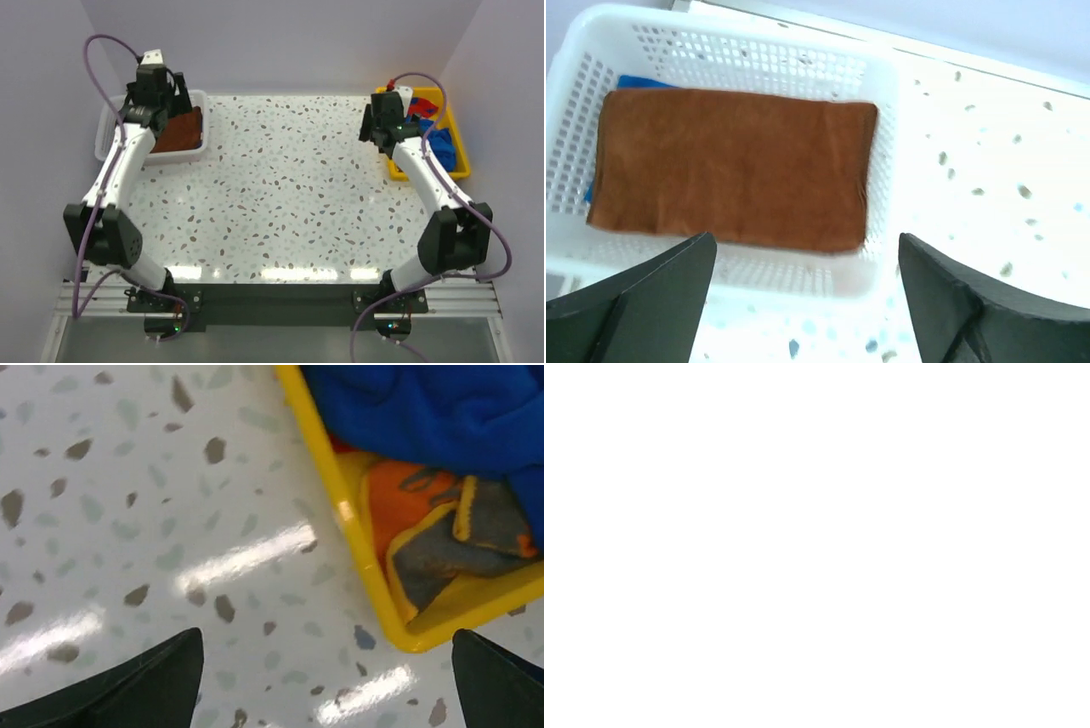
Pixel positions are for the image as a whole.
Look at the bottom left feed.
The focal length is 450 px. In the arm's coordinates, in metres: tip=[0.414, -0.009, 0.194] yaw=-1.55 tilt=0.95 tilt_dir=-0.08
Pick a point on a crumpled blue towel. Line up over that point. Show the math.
Crumpled blue towel: at (471, 386)
Where the gripper would land: (296, 627)
Offset right in the picture ≈ 0.094 m
Offset up in the picture ≈ 0.139 m
Picture right, in the arm's axes = (cos(yaw), sin(yaw)) = (cos(-1.55), sin(-1.55)) = (0.021, -1.000)
Picture up, in the arm's axes = (-sin(yaw), cos(yaw)) = (1.000, 0.021)
Move = offset right * picture right + offset up * picture up = 0.094 * (0.021, -1.000) + 0.139 * (1.000, 0.021) = (0.141, -0.091) m
Goal = tip + move = (0.414, -0.009) + (0.141, -0.091) = (0.555, -0.100) m
Distance to move = sqrt(0.141^2 + (-0.091)^2) = 0.168 m
Lined up before moving (within 0.02 m)? 0.168 >= 0.02, so no
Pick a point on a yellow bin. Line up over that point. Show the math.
Yellow bin: at (396, 627)
Where the gripper would land: (296, 627)
Offset right in the picture ≈ 0.058 m
Offset up in the picture ≈ 0.001 m
Picture right, in the arm's axes = (cos(yaw), sin(yaw)) = (cos(-1.55), sin(-1.55)) = (0.021, -1.000)
Picture up, in the arm's axes = (-sin(yaw), cos(yaw)) = (1.000, 0.021)
Move = offset right * picture right + offset up * picture up = 0.058 * (0.021, -1.000) + 0.001 * (1.000, 0.021) = (0.002, -0.058) m
Goal = tip + move = (0.414, -0.009) + (0.002, -0.058) = (0.416, -0.067) m
Distance to move = sqrt(0.002^2 + (-0.058)^2) = 0.058 m
Lined up before moving (within 0.02 m)? 0.058 >= 0.02, so no
